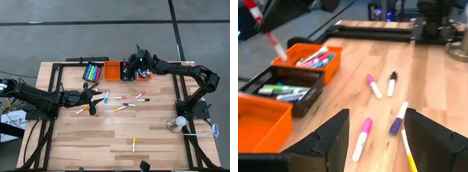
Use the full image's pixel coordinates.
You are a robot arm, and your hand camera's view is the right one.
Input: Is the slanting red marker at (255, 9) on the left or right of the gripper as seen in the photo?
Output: left
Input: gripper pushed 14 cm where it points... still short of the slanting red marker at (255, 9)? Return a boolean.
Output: true
